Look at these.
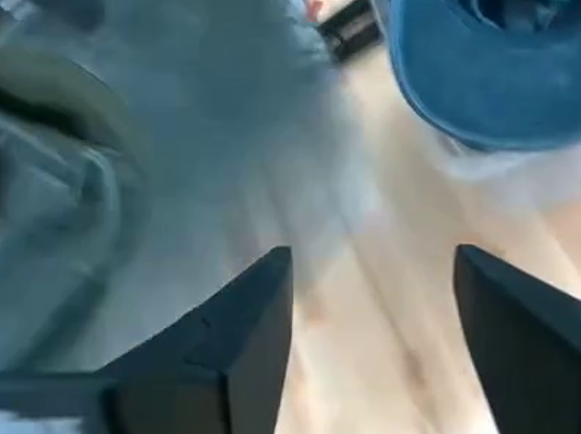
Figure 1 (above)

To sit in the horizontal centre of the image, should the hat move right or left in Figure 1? Left
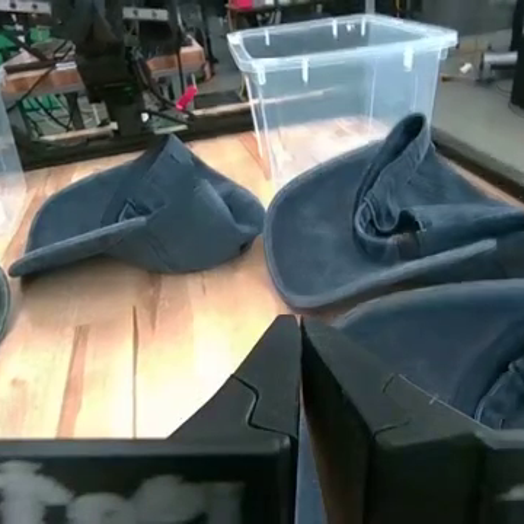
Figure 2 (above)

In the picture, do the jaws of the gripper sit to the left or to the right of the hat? Right
